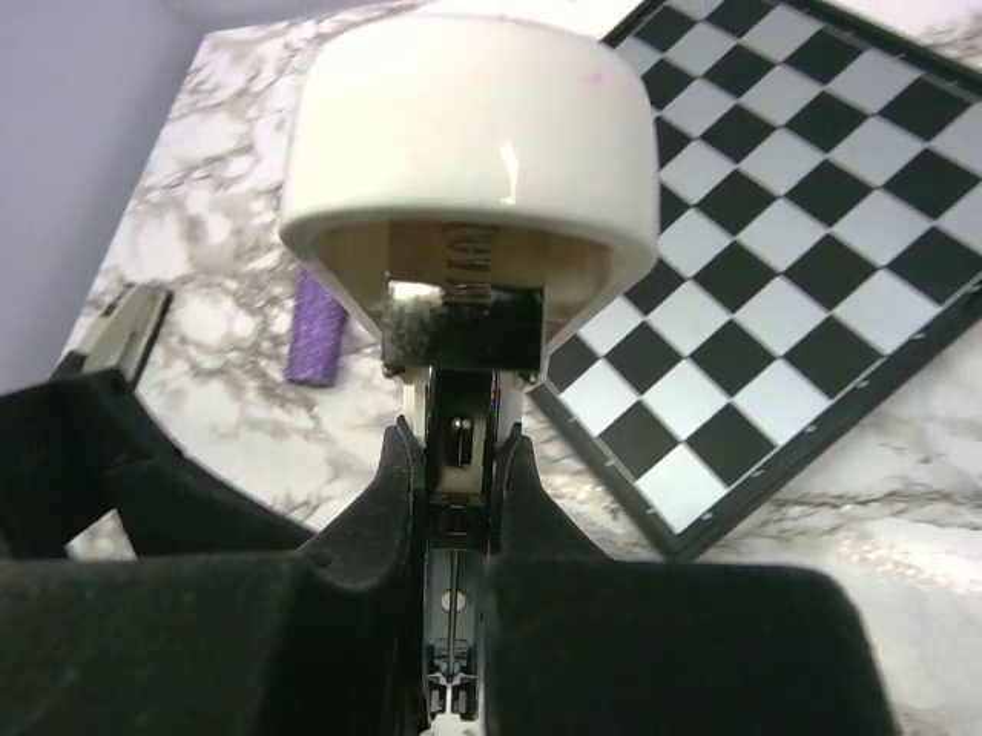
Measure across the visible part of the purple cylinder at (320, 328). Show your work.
Actual span ≈ 3.8 cm
Edges: (292, 325), (343, 331)
Apparent span = √((343 - 292)² + (331 - 325)²) = 51 px
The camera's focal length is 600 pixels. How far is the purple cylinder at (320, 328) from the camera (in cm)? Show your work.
Distance from the camera = focal length · actual span / apparent span = 600 · 3.8 / 51 = 44.7 cm
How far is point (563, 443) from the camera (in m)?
0.387
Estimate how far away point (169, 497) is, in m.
0.210
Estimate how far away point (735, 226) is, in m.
0.364
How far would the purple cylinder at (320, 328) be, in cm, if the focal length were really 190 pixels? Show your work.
Distance from the camera = focal length · actual span / apparent span = 190 · 3.8 / 51 = 14.2 cm
